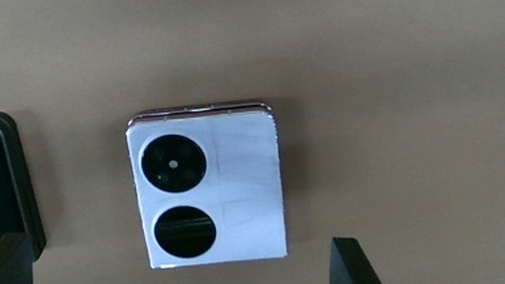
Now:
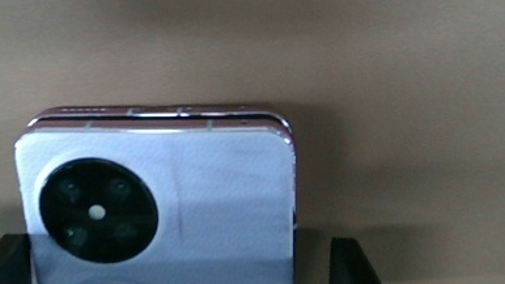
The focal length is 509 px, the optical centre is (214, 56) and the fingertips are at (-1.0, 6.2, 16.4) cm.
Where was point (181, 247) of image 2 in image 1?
[219, 179]
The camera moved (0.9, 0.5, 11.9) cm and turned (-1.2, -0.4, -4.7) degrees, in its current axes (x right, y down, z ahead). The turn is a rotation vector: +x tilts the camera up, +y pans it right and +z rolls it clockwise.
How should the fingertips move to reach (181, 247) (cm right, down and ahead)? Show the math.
In image 1: (219, 179)
Lens distortion: small
Corrected for the turn = (219, 179) rotated by (1.2, 0.4, 4.7) degrees = (213, 168)
Parallax in y = 168 − 247 = -79 px
Pixels from centre = 168 − 56 = 112 px
Depth = (focal length × move down − pixels from centre × move ahead) ÷ parallax = (509 × 0.5 − 112 × 11.9) ÷ (-79) = (254.5 − 1332.8) ÷ (-79) = -1078.3 ÷ (-79) = 13.6 cm
Right of the camera = (x − centre x) × depth ÷ focal length = (181 − 214) × 13.6 ÷ 509 = -0.9 cm
Down from the camera = (y − centre y) × depth ÷ focal length = (247 − 56) × 13.6 ÷ 509 = 5.1 cm
Offset = (right, down, depth) − fingertips = (-0.9, 5.1, 13.6) − (-1.0, 6.2, 16.4) = (0.1, -1.1, -2.8) cm
Between the fingers? maybe
